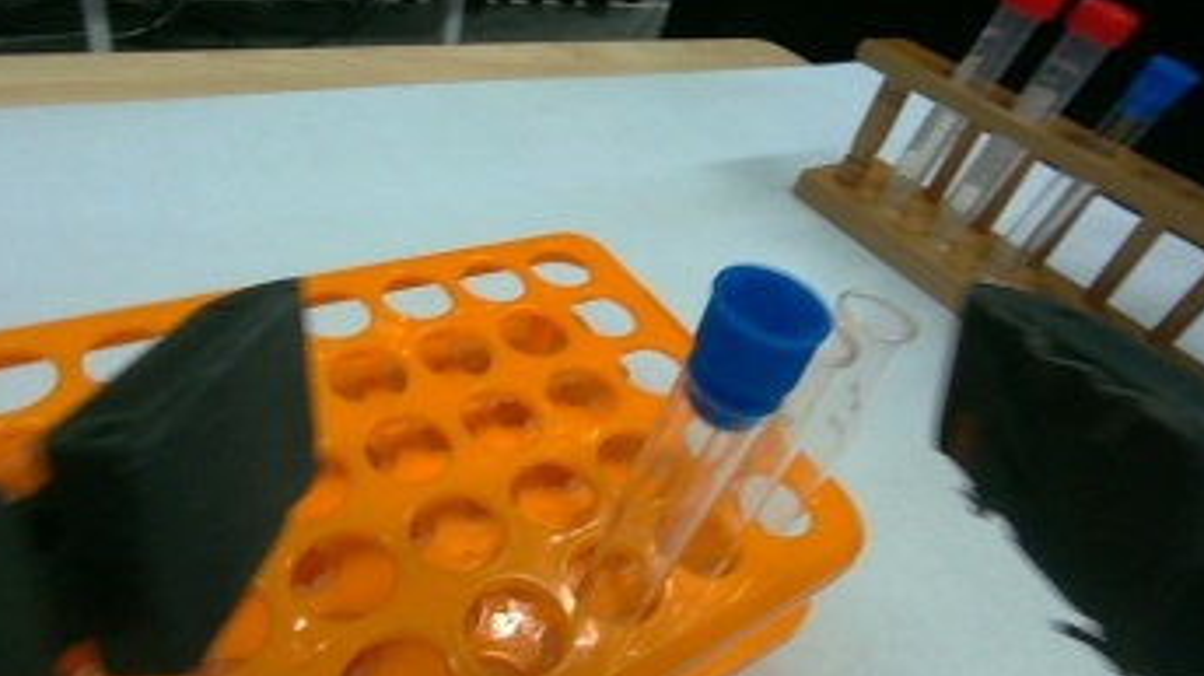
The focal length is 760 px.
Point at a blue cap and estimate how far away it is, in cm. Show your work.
Location: (764, 320)
Opposite edges: (703, 414), (789, 278)
Size in pixels = √((789 − 703)² + (414 − 278)²) = 161 px
Physical size ≈ 2.2 cm
Distance from the camera = focal length × physical size ÷ size in pixels = 760 × 2.2 ÷ 161 = 10.4 cm
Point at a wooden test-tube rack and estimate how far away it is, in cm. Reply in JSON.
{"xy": [1177, 208], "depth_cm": 27.0}
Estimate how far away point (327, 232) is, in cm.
29.1
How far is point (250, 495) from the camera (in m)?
0.075
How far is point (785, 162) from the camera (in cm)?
43.5
